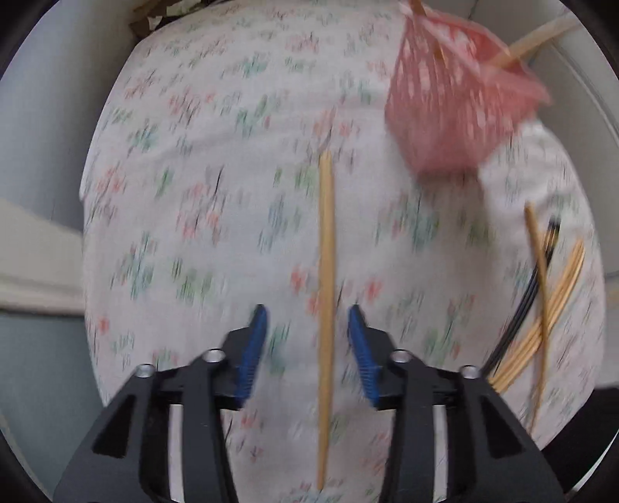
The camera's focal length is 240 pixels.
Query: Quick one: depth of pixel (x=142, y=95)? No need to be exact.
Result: 21 centimetres.
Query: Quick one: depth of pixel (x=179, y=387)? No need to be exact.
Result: 6 centimetres.
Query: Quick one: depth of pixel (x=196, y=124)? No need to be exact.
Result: 19 centimetres.
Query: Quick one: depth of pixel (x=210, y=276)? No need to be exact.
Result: 17 centimetres.
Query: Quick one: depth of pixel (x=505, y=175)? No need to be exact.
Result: 17 centimetres.
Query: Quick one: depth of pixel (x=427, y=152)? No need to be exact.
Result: 15 centimetres.
